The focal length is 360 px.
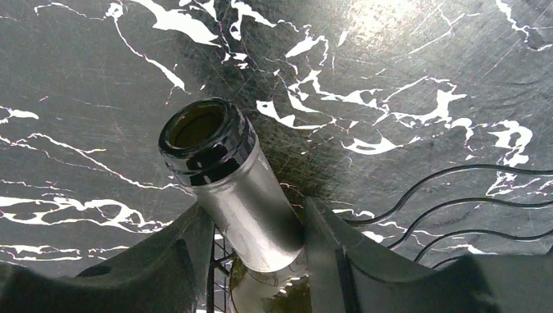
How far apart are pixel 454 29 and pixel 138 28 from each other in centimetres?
12.4

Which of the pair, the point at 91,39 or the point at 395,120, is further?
the point at 395,120

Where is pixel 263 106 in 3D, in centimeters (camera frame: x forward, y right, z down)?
(16.2, -0.6, -2.3)

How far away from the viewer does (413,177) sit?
207 millimetres

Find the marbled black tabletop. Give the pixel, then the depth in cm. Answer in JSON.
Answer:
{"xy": [405, 25], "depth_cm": 14.0}

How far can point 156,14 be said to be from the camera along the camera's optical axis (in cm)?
12.8

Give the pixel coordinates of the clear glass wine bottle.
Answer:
(242, 197)

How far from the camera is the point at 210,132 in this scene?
0.112 m

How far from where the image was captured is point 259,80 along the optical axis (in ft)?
0.498

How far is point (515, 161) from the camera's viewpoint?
0.206 m

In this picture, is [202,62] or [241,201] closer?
[241,201]

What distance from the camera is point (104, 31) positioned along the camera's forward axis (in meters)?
0.130

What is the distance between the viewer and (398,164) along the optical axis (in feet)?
0.650

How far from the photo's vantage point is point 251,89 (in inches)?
6.10

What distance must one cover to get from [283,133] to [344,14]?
62 mm

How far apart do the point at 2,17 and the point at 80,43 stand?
26 mm

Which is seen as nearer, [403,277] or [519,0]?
[403,277]

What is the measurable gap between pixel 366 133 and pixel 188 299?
12.8cm

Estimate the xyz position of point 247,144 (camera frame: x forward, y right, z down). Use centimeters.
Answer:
(11.2, -0.9, -0.4)
